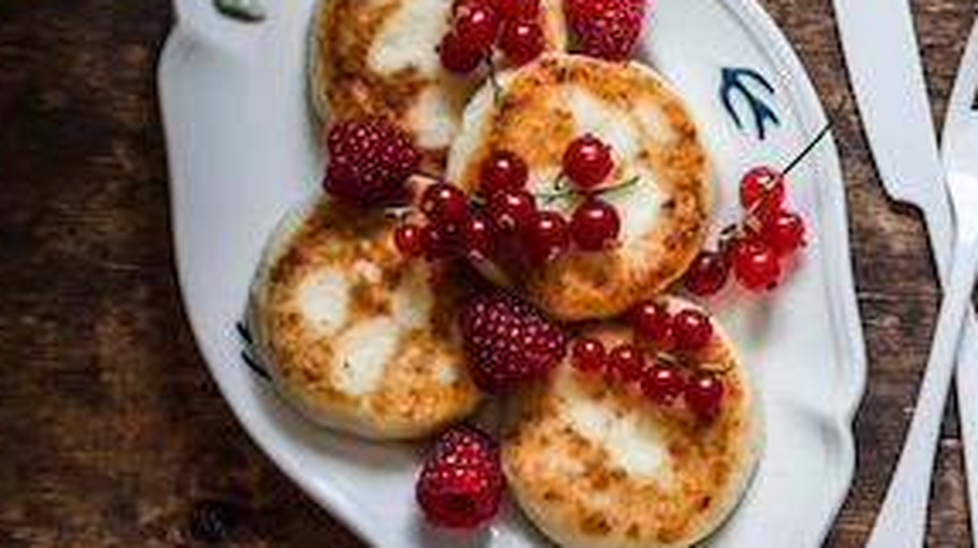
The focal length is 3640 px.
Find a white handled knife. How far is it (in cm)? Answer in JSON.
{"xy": [918, 185], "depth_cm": 93.7}
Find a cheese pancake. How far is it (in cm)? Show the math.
Pixel: (632, 185)
Edges: (540, 59), (649, 294)
Apparent size = √((649 - 540)² + (294 - 59)²) = 259 px
Actual size ≈ 6.5 cm
Depth = focal length · actual size / apparent size = 3640 · 6.5 / 259 = 91.4 cm
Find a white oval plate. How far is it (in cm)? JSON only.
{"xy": [277, 158], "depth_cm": 92.9}
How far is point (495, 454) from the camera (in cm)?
91.2
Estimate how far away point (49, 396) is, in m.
0.934
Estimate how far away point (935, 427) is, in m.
0.928
